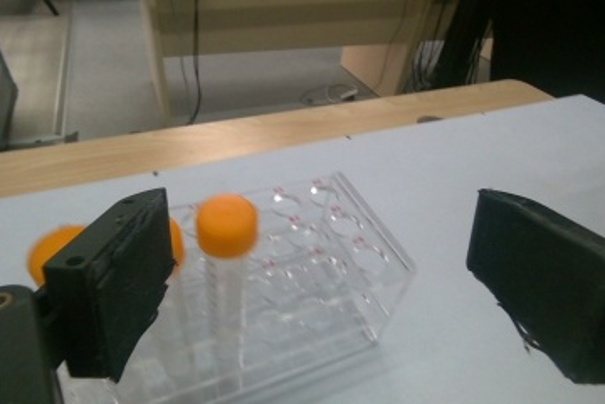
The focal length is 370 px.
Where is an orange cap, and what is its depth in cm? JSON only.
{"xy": [226, 219], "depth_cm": 11.9}
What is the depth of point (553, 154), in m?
0.40
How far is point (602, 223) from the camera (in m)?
0.32
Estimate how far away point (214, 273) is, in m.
0.13
